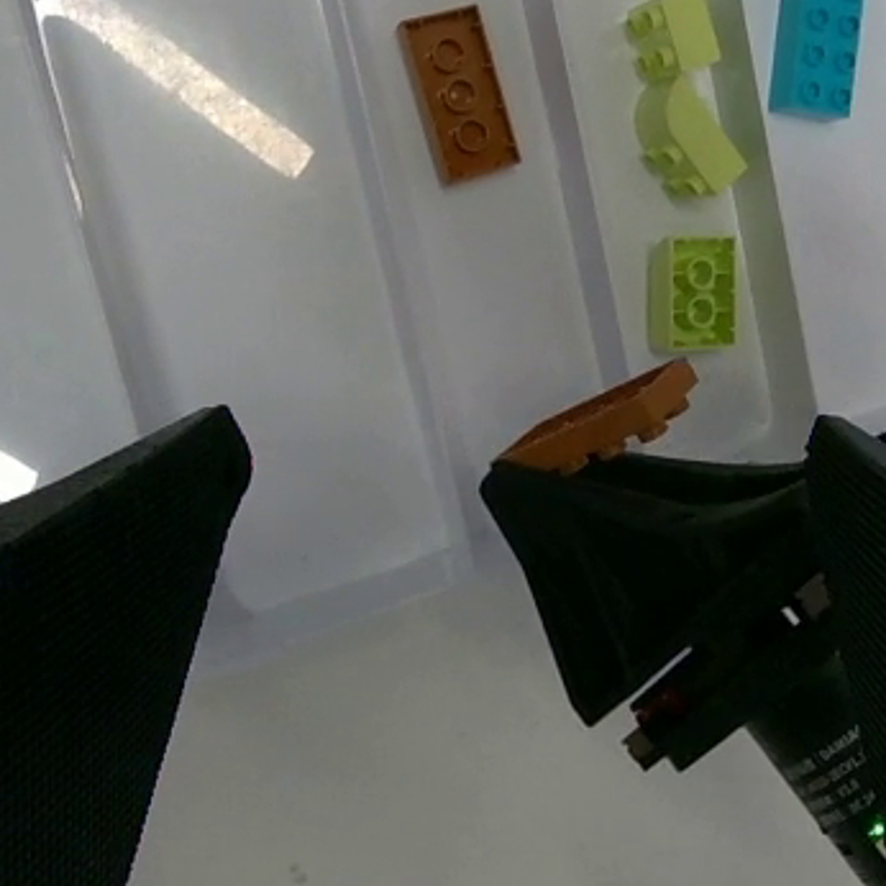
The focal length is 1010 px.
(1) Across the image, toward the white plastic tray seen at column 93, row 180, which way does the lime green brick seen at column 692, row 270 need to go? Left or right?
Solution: left
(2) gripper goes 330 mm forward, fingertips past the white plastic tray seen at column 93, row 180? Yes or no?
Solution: yes
